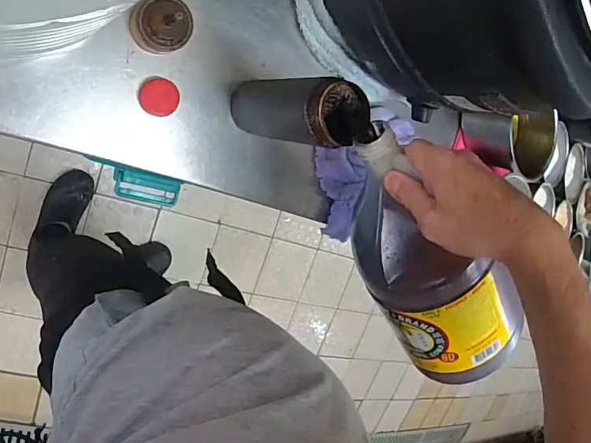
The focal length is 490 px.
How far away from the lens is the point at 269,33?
53.1 cm

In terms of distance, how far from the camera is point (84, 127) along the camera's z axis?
445 mm

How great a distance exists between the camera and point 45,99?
16.36 inches

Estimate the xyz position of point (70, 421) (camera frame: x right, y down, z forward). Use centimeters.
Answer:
(-17.1, 16.2, 33.5)

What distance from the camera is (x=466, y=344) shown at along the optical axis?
45.5 cm

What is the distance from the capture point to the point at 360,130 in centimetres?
42.0

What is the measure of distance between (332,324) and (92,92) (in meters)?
1.584

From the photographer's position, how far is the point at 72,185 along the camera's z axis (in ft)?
3.769

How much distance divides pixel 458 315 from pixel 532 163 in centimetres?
48.7

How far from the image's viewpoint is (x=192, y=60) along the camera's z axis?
19.28 inches

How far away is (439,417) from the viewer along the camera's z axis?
2.551 m

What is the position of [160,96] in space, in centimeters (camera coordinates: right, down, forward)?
(-13.2, -12.7, 46.9)

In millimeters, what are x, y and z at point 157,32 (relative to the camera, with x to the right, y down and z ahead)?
(-125, -187, 439)

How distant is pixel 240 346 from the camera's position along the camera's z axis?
15.30 inches

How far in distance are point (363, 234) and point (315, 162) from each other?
18.3 cm
